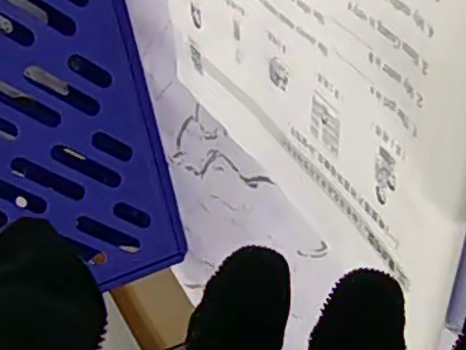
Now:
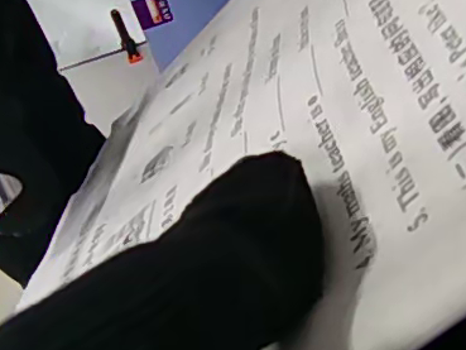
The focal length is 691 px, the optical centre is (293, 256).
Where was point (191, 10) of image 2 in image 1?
out of view
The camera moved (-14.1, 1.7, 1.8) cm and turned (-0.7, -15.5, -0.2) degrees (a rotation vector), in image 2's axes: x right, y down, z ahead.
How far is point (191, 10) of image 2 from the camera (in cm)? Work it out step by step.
Same point in image 1: out of view, so can't triangulate
Estimated depth ≈ 45.5 cm
